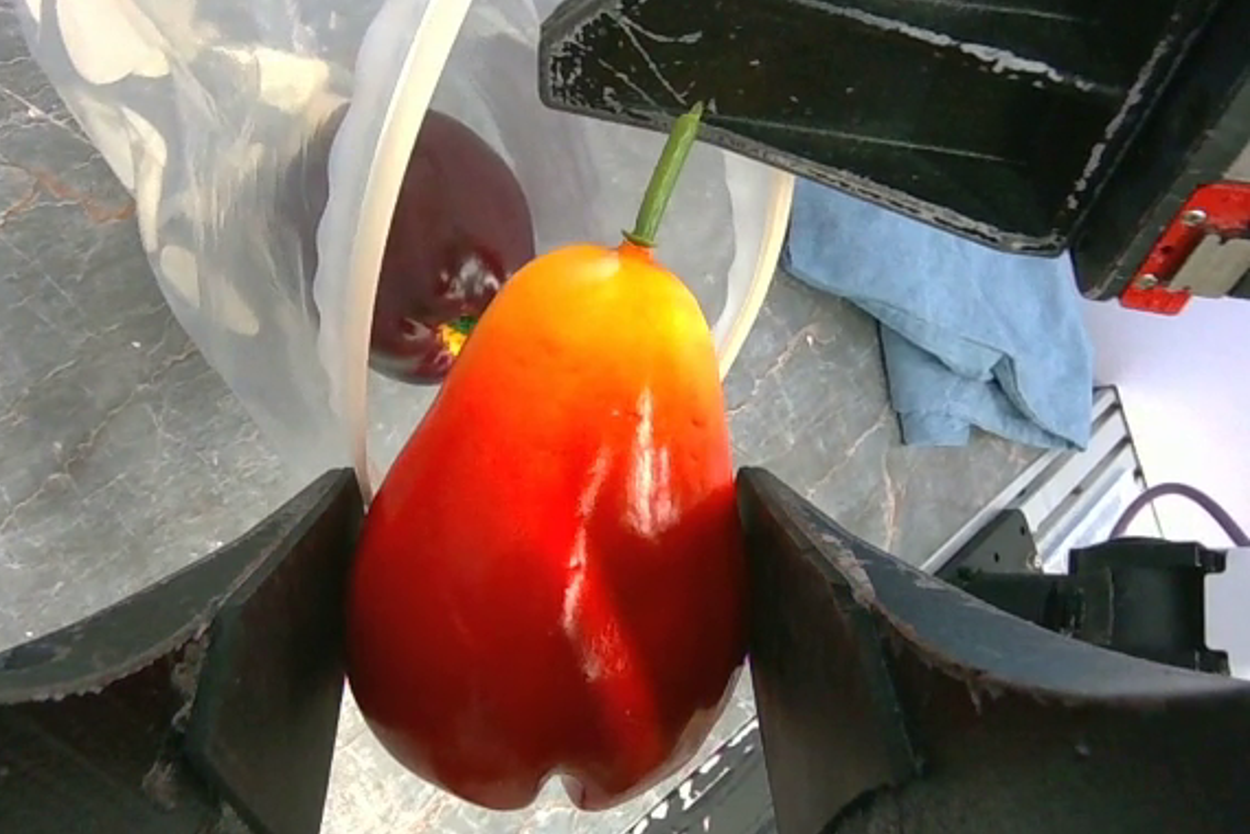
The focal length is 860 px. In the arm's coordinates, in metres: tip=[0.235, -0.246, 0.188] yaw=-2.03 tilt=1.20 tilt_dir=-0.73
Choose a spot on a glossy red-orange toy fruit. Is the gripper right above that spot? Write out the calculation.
Glossy red-orange toy fruit: pixel (544, 591)
Going straight down, the gripper lands at: (548, 486)
Gap right in the picture ≈ -0.022 m
Gap up in the picture ≈ -0.018 m
Picture right, in the arm's axes = (cos(yaw), sin(yaw)) = (cos(-2.03), sin(-2.03)) = (-0.443, -0.896)
Picture up, in the arm's axes = (-sin(yaw), cos(yaw)) = (0.896, -0.443)
Move = gap right * picture right + gap up * picture up = -0.022 * (-0.443, -0.896) + (-0.018) * (0.896, -0.443) = (-0.006, 0.028) m
New position = tip + move = (0.235, -0.246) + (-0.006, 0.028) = (0.229, -0.218) m
Distance to move = sqrt((-0.006)^2 + 0.028^2) = 0.029 m
Lined up (within 0.02 m)? 0.029 >= 0.02, so no
